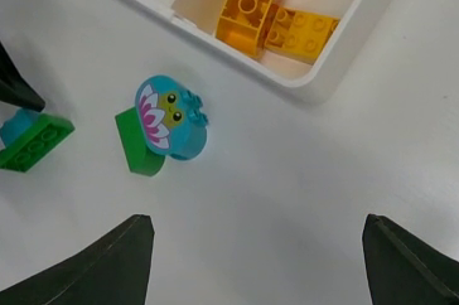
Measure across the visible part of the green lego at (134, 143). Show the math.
Physical span ≈ 5.3 cm
Endpoints: (117, 114), (153, 174)
Span in the image = √((153 - 117)² + (174 - 114)²) = 70 px
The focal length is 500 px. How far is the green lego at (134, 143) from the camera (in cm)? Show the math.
Distance from the camera = focal length × physical span / span in the image = 500 × 5.3 / 70 = 37.9 cm
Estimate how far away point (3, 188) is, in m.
0.44
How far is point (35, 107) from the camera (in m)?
0.40
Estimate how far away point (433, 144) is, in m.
0.34
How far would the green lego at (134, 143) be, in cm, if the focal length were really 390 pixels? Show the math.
Distance from the camera = focal length × physical span / span in the image = 390 × 5.3 / 70 = 29.5 cm
